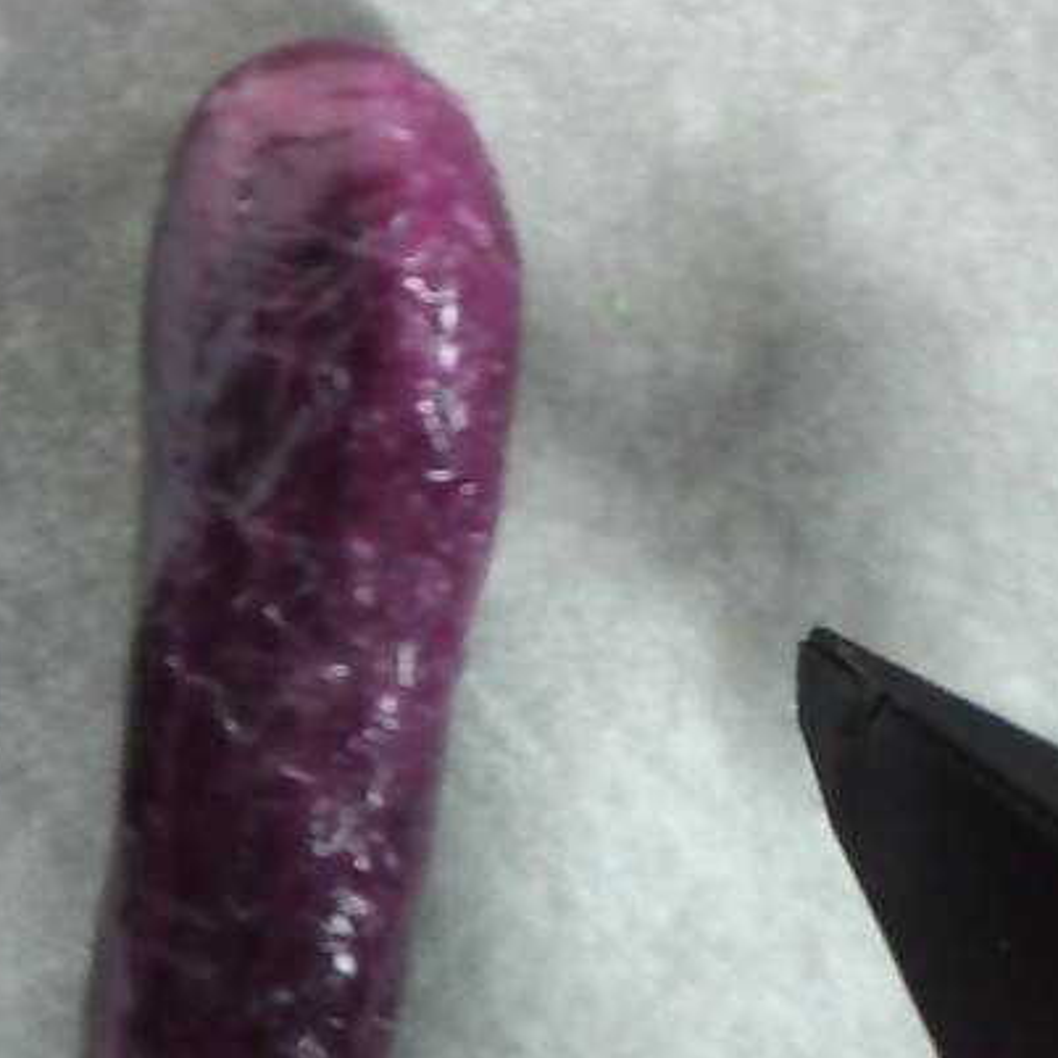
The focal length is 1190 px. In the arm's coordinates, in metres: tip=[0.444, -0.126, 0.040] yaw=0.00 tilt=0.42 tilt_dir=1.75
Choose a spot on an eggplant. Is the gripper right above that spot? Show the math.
Eggplant: at (314, 593)
Spot straight below the gripper: (398, 674)
Error right in the image ≈ -0.007 m
Error up in the image ≈ 0.010 m
Image right, in the arm's axes = (cos(yaw), sin(yaw)) = (cos(0.00), sin(0.00)) = (1.000, 0.000)
Image up, in the arm's axes = (-sin(yaw), cos(yaw)) = (0.000, 1.000)
Move = error right × image right + error up × image up = -0.007 × (1.000, 0.000) + 0.010 × (0.000, 1.000) = (-0.007, 0.010) m
New position = tip + move = (0.444, -0.126) + (-0.007, 0.010) = (0.437, -0.116) m
Distance to move = √((-0.007)² + 0.010²) = 0.012 m
Lined up (within 0.02 m)? 0.012 < 0.02, so yes
